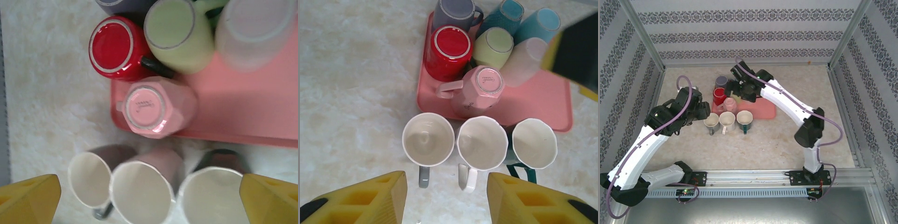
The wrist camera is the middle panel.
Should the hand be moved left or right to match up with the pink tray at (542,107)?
right
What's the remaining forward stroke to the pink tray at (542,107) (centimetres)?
34.0 cm
